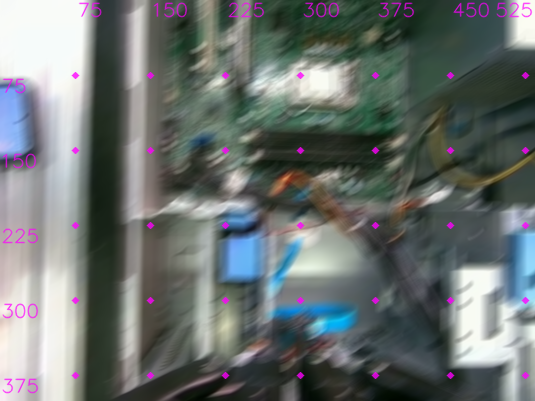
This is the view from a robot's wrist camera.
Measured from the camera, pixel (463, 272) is 20 centimetres away.
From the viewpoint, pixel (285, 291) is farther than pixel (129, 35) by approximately 17 centimetres.
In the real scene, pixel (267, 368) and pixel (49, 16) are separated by 42 centimetres, point to point.
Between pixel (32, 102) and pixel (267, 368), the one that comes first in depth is pixel (267, 368).
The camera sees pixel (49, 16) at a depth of 35 centimetres.
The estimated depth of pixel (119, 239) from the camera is 18 centimetres.
